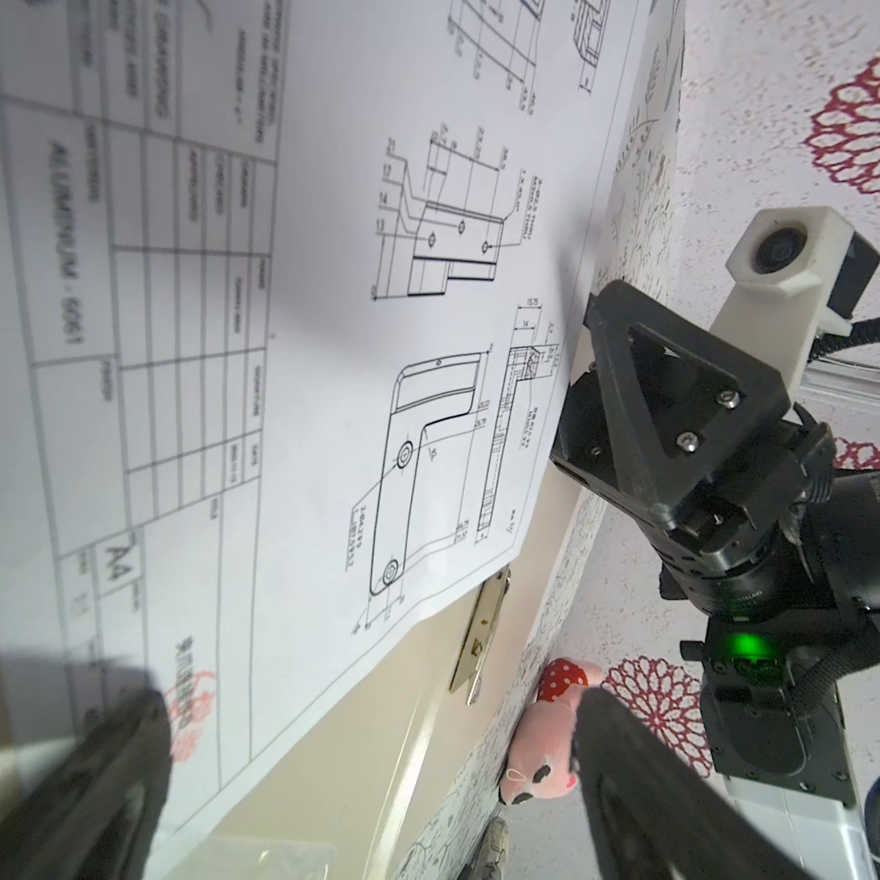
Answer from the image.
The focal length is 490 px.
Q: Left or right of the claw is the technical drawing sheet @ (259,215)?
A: left
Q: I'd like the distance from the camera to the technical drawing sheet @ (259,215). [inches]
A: 3.2
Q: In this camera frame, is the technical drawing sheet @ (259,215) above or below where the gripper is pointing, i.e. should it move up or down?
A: up
